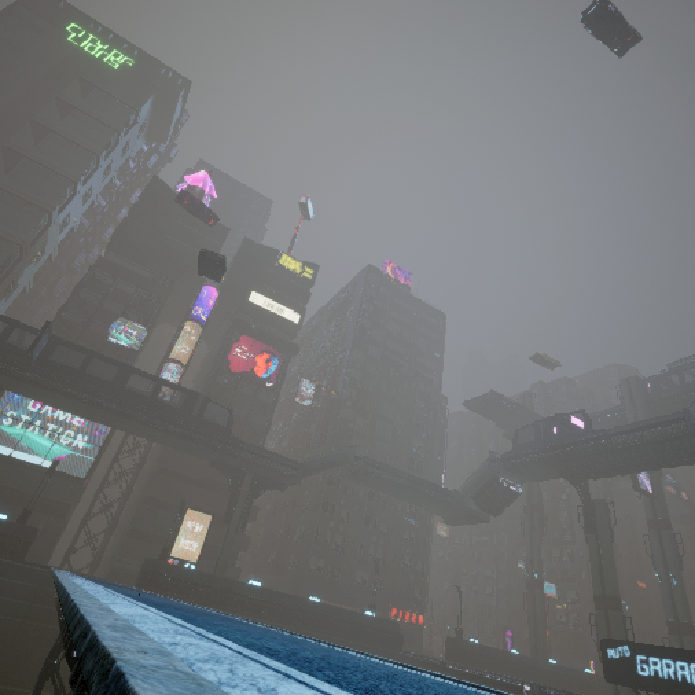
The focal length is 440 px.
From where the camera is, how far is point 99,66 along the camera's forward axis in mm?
65082

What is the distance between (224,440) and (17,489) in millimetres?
19428

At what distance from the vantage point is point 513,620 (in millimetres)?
79117

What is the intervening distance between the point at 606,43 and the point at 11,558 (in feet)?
174

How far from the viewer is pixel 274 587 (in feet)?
174

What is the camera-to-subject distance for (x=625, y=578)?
77786 mm

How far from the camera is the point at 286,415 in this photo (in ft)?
249

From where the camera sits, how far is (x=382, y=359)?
223 ft

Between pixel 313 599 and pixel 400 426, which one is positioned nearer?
pixel 313 599

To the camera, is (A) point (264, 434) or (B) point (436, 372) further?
(B) point (436, 372)

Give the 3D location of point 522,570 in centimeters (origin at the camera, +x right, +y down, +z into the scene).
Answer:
(3097, 3929, 8130)

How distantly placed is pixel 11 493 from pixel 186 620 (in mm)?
46144

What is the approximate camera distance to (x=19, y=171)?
2120 inches

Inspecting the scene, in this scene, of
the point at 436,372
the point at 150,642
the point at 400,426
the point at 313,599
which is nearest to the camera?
the point at 150,642

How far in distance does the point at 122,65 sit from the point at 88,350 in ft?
187

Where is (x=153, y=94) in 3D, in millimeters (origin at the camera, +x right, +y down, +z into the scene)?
(-31732, -41380, 68537)

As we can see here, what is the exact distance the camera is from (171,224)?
5652 centimetres

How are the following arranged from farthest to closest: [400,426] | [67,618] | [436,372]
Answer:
[436,372] → [400,426] → [67,618]

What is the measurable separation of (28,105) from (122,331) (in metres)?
37.8

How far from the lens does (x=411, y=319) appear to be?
7555 centimetres

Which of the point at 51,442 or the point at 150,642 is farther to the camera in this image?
the point at 51,442

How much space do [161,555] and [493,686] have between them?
26892 millimetres

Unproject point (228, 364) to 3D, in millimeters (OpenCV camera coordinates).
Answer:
(-14854, 1991, 54785)
